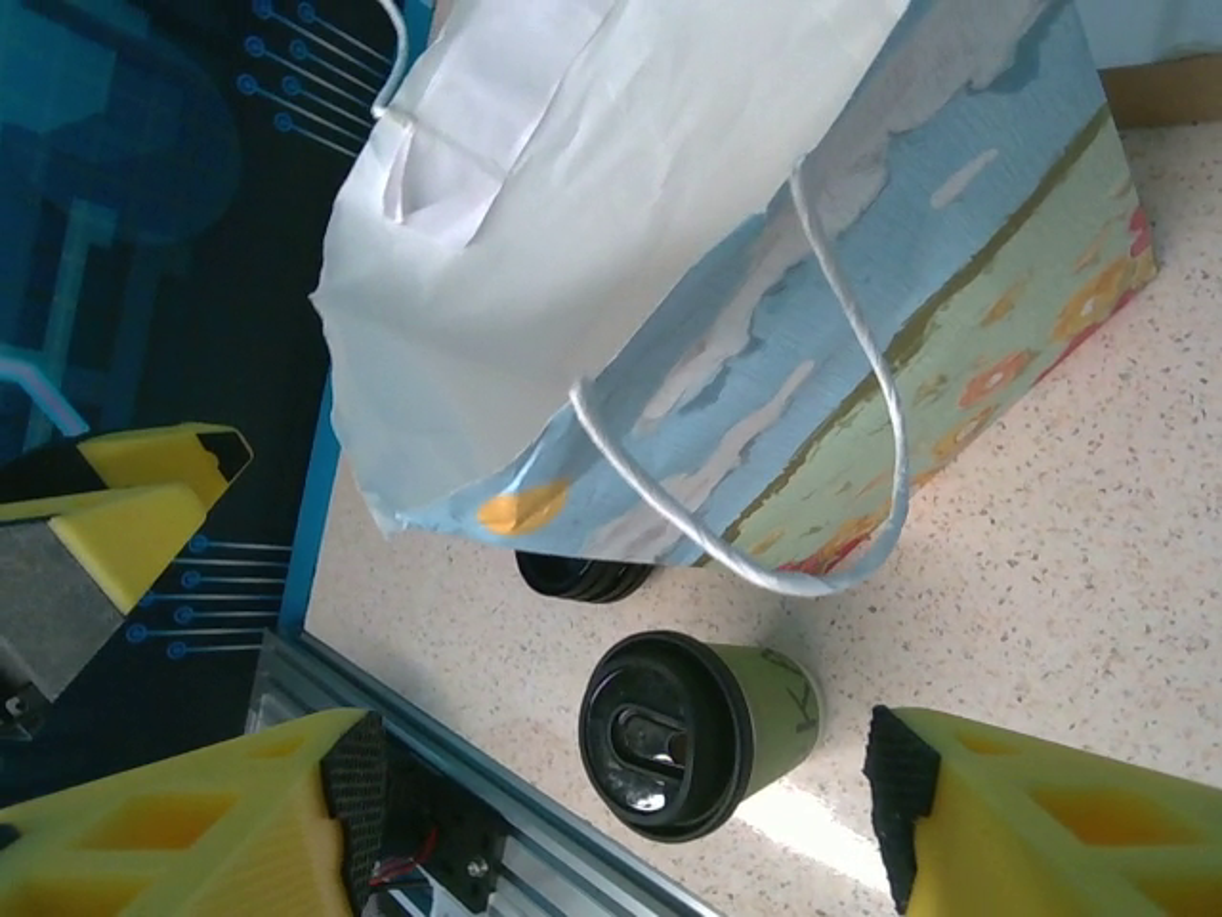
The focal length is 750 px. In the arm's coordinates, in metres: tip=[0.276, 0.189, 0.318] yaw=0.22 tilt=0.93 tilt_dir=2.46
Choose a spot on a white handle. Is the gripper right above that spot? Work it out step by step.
White handle: at (791, 583)
Going straight down, the gripper lands at: (1074, 658)
Gap right in the picture ≈ -0.016 m
Gap up in the picture ≈ 0.024 m
Picture right, in the arm's axes = (cos(yaw), sin(yaw)) = (cos(0.22), sin(0.22)) = (0.976, 0.218)
Picture up, in the arm's axes = (-sin(yaw), cos(yaw)) = (-0.218, 0.976)
Move = gap right * picture right + gap up * picture up = -0.016 * (0.976, 0.218) + 0.024 * (-0.218, 0.976) = (-0.021, 0.020) m
Target = tip + move = (0.276, 0.189) + (-0.021, 0.020) = (0.255, 0.209) m
Length of the move = sqrt((-0.021)^2 + 0.020^2) = 0.029 m
Lined up (within 0.02 m)? 0.029 >= 0.02, so no
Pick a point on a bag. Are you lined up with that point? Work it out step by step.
Bag: at (583, 195)
Going straight down, the gripper lands at: (1074, 658)
Gap right in the picture ≈ -0.119 m
Gap up in the picture ≈ 0.183 m
Picture right, in the arm's axes = (cos(yaw), sin(yaw)) = (cos(0.22), sin(0.22)) = (0.976, 0.218)
Picture up, in the arm's axes = (-sin(yaw), cos(yaw)) = (-0.218, 0.976)
Move = gap right * picture right + gap up * picture up = -0.119 * (0.976, 0.218) + 0.183 * (-0.218, 0.976) = (-0.156, 0.153) m
Target = tip + move = (0.276, 0.189) + (-0.156, 0.153) = (0.120, 0.342) m
Length of the move = sqrt((-0.156)^2 + 0.153^2) = 0.219 m
Lined up (within 0.02 m)? 0.219 >= 0.02, so no
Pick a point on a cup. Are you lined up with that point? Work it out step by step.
Cup: at (694, 725)
Going straight down, the gripper lands at: (1074, 658)
Gap right in the picture ≈ -0.117 m
Gap up in the picture ≈ -0.024 m
Picture right, in the arm's axes = (cos(yaw), sin(yaw)) = (cos(0.22), sin(0.22)) = (0.976, 0.218)
Picture up, in the arm's axes = (-sin(yaw), cos(yaw)) = (-0.218, 0.976)
Move = gap right * picture right + gap up * picture up = -0.117 * (0.976, 0.218) + (-0.024) * (-0.218, 0.976) = (-0.109, -0.049) m
Target = tip + move = (0.276, 0.189) + (-0.109, -0.049) = (0.167, 0.140) m
Length of the move = sqrt((-0.109)^2 + (-0.049)^2) = 0.120 m
Lined up (within 0.02 m)? 0.120 >= 0.02, so no
